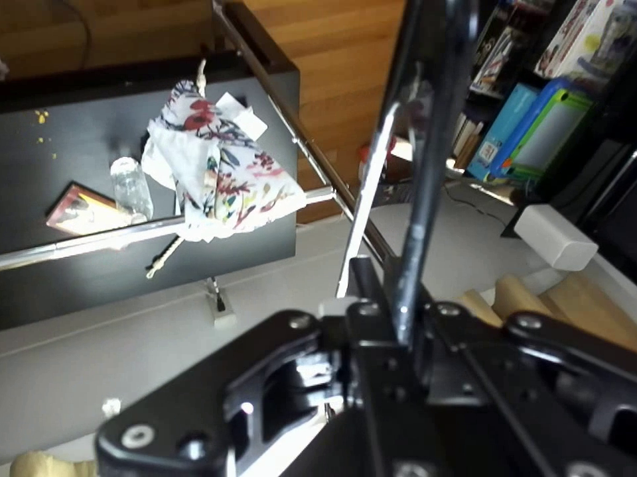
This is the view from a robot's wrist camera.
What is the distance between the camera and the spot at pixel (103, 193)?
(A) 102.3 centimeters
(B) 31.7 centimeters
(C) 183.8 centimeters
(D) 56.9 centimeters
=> (A)
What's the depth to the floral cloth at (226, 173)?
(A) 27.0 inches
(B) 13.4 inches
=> (A)
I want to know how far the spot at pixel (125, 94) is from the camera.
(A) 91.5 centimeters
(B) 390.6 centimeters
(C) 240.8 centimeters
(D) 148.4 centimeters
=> (A)
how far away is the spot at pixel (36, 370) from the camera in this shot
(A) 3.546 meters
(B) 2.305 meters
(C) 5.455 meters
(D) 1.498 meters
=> (D)
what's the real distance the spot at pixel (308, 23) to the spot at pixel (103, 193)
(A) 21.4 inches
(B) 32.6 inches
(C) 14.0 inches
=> (B)
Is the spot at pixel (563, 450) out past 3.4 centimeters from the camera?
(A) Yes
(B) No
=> (A)
